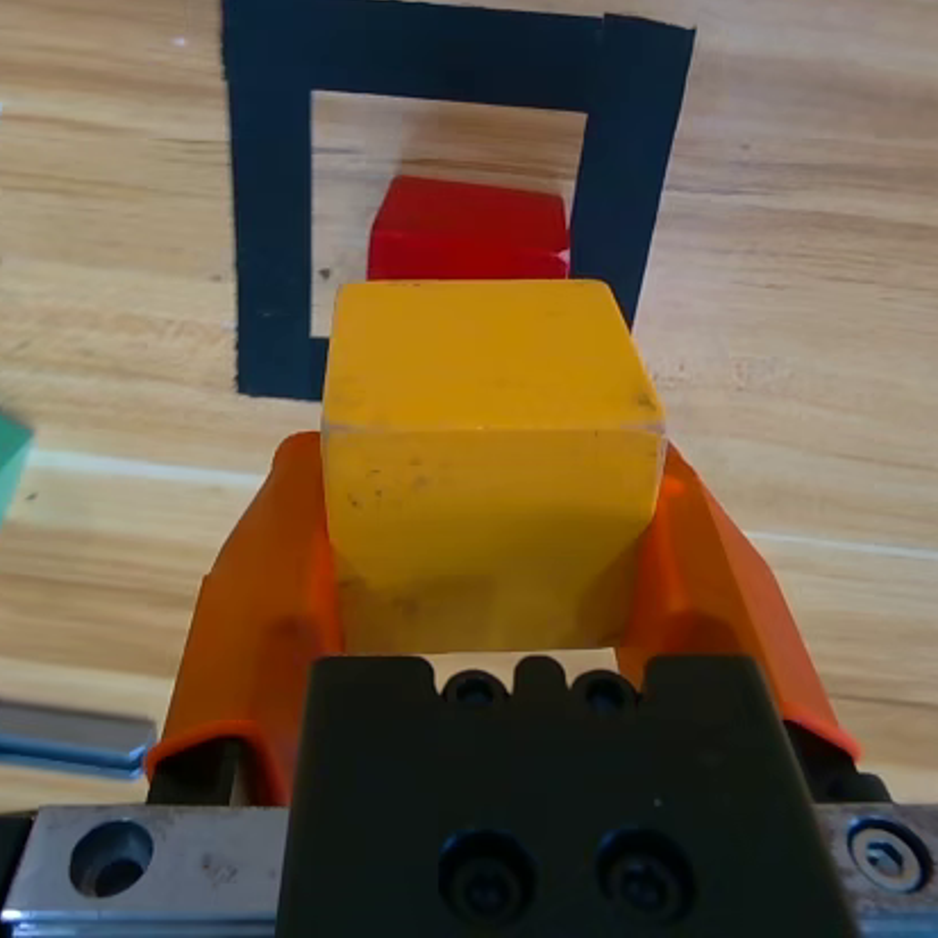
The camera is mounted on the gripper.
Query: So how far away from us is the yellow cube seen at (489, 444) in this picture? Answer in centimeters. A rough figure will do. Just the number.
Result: 11
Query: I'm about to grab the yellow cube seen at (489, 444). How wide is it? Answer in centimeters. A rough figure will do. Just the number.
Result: 4
